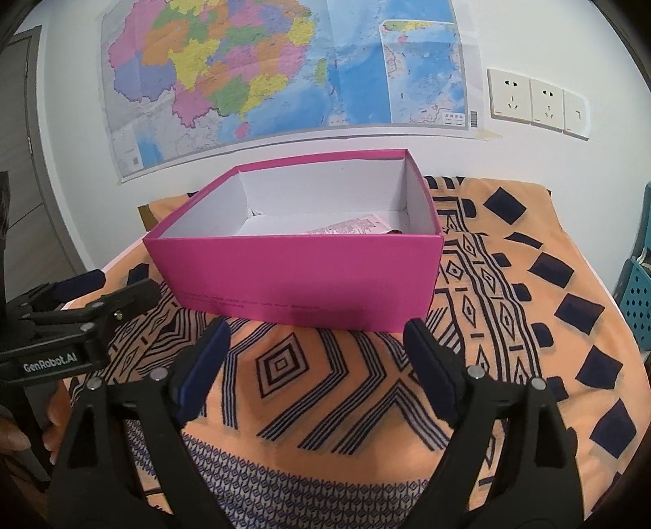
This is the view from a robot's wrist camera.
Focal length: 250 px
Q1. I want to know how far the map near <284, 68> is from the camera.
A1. 33.7 cm

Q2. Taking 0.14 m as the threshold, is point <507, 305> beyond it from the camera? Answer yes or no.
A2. Yes

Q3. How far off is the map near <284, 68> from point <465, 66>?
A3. 30.0 cm

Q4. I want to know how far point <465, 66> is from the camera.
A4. 25.4 cm

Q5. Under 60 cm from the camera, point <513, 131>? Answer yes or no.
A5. Yes

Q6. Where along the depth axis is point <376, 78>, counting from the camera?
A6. 31.4 cm

